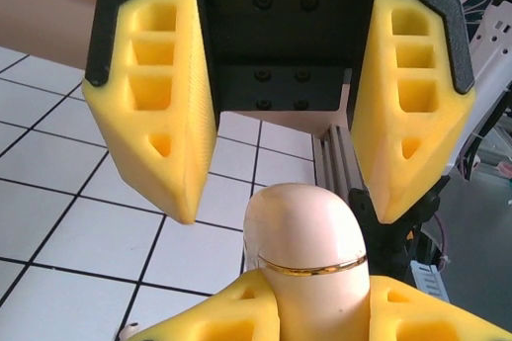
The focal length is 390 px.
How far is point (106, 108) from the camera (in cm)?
9.3
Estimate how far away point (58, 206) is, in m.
0.43
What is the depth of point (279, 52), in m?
0.15
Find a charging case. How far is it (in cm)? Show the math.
Position in the image: (307, 279)
Endpoints: (273, 289), (368, 273)
Apparent size = √((368 − 273)² + (289 − 273)²) = 96 px
Physical size ≈ 2.0 cm
Distance = focal length × physical size / apparent size = 390 × 2.0 / 96 = 8.1 cm
